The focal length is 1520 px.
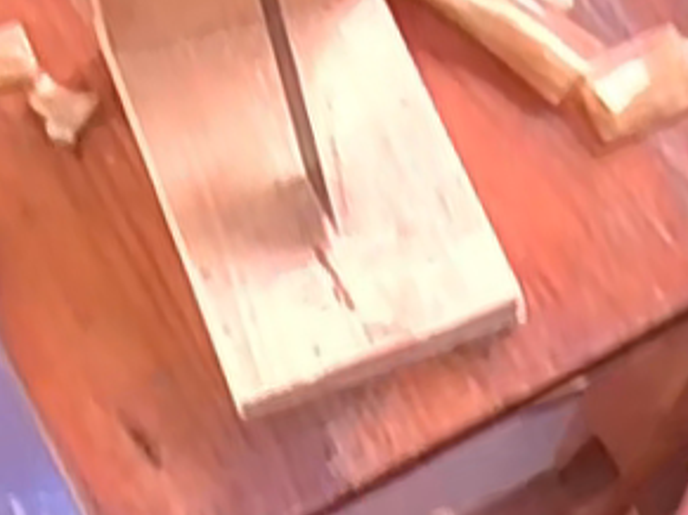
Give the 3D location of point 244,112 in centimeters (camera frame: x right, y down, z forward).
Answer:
(-2.6, -3.8, 39.8)

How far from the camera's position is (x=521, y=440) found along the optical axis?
777 millimetres

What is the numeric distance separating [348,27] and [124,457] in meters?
0.129

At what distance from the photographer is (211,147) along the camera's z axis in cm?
39.3

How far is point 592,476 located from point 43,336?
1.064 feet

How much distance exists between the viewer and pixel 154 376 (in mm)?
381

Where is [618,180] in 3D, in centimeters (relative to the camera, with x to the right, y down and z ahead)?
(7.3, -2.1, 40.6)

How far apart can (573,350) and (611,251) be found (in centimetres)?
2.9

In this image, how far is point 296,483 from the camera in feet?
1.221

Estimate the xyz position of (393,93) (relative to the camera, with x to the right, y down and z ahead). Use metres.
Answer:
(0.013, -0.044, 0.401)

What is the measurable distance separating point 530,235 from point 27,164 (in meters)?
0.136

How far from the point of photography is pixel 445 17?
1.369 feet

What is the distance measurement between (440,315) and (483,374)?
2.2 centimetres

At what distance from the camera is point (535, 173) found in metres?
0.406

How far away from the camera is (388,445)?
1.238ft

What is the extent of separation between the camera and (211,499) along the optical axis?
370mm

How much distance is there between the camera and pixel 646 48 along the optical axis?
0.414m

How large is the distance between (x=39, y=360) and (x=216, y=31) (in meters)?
0.100
